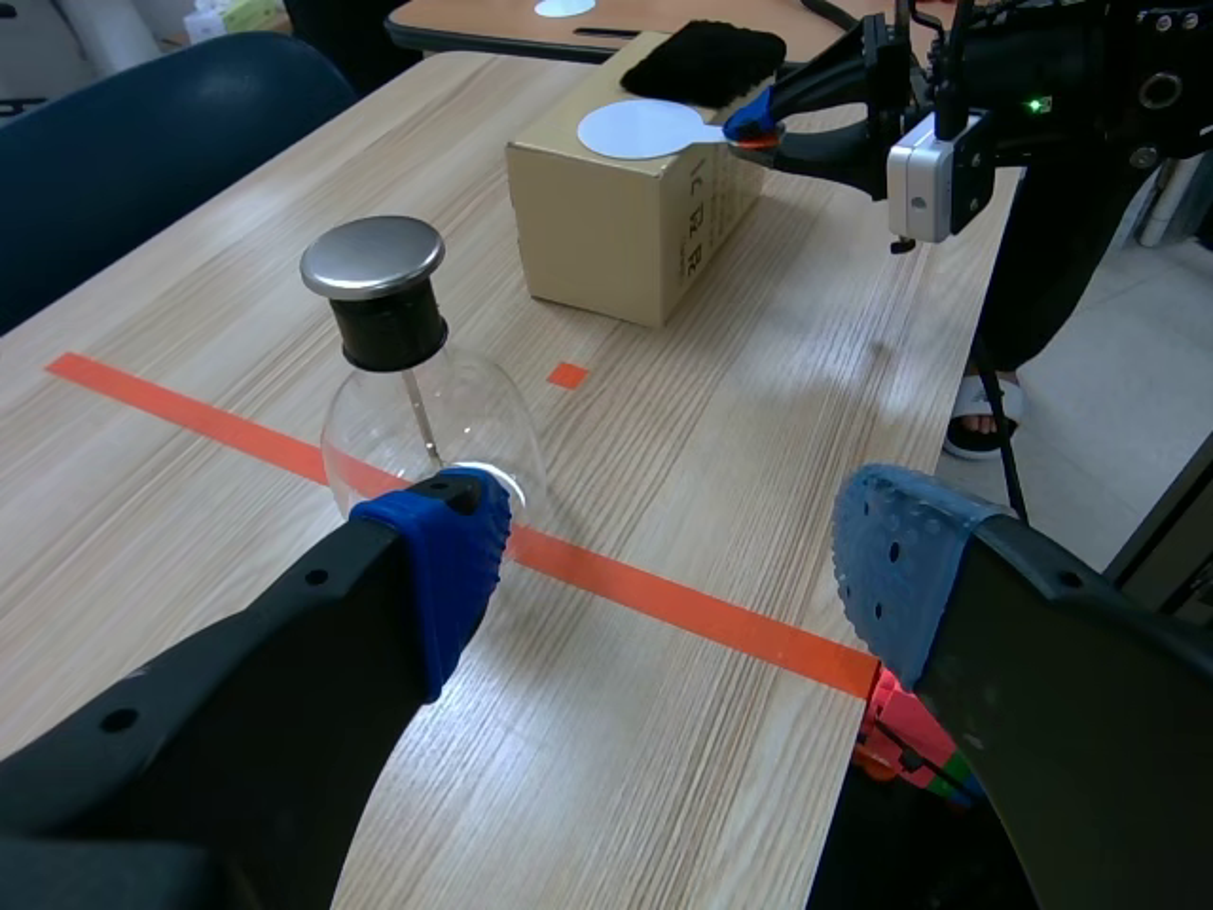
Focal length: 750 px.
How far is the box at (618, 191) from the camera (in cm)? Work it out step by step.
Actual span: about 13.1 cm
Opposite edges: (556, 104), (687, 288)
Span in the image = sqrt((687 - 556)^2 + (288 - 104)^2) = 226 px
Depth = focal length * actual span / span in the image = 750 * 13.1 / 226 = 43.5 cm
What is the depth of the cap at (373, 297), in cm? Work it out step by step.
Actual span: about 5.4 cm
Opposite edges: (371, 219), (375, 370)
Span in the image = sqrt((375 - 371)^2 + (370 - 219)^2) = 151 px
Depth = focal length * actual span / span in the image = 750 * 5.4 / 151 = 26.8 cm
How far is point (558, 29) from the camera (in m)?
0.801
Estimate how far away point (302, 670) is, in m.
0.085
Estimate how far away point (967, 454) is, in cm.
136.4
